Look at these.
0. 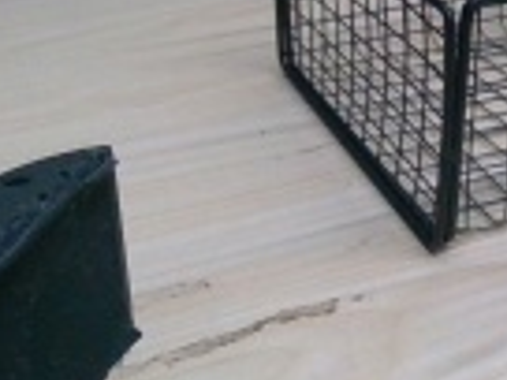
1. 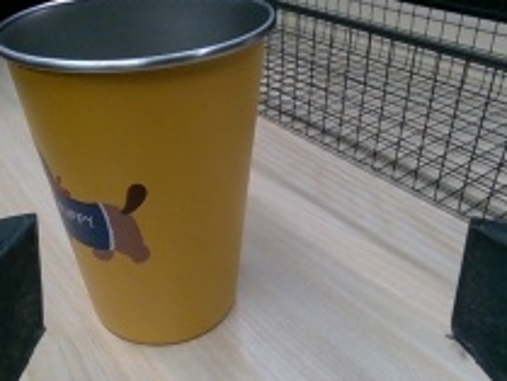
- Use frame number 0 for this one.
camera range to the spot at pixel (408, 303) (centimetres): 21.7
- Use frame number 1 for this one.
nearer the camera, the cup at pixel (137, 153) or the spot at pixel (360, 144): cup at pixel (137, 153)
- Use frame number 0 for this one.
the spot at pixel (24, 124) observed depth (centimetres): 32.5
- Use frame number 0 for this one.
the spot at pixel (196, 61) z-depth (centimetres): 36.3
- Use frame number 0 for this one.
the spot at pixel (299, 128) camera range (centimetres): 30.6
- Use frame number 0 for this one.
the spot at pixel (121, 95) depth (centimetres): 33.9
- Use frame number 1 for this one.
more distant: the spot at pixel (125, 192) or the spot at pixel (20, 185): spot at pixel (20, 185)
